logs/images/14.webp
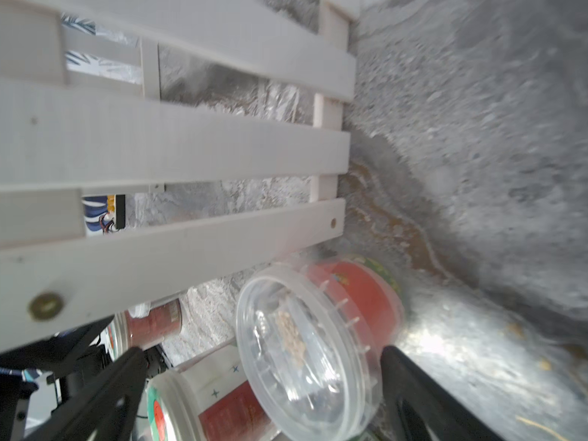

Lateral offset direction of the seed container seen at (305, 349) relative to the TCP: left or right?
right
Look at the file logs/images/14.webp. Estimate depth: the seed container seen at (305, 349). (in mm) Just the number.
102
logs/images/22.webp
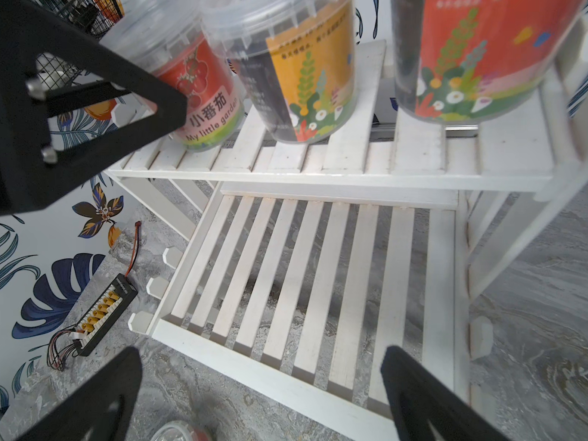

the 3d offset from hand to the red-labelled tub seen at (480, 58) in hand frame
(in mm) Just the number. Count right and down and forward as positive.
[+71, -95, +35]
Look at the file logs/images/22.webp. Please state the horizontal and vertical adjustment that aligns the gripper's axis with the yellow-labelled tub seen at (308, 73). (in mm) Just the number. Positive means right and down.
[+18, -92]
